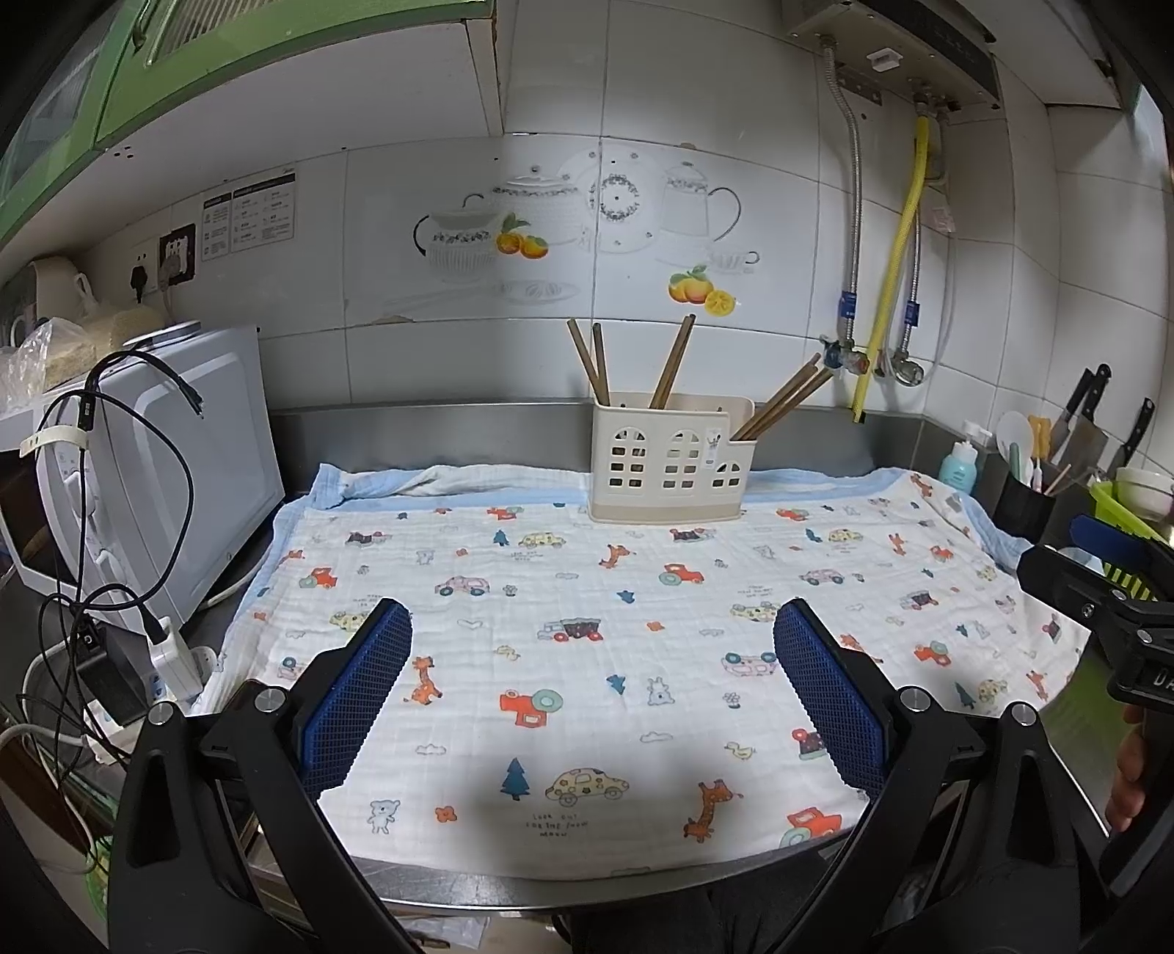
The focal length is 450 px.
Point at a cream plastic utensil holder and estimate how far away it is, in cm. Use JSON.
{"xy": [670, 465], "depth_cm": 50.8}
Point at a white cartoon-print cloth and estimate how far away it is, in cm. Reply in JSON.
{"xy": [593, 707], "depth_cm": 29.9}
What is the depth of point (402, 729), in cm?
26.1
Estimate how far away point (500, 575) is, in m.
0.434
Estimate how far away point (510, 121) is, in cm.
43.5
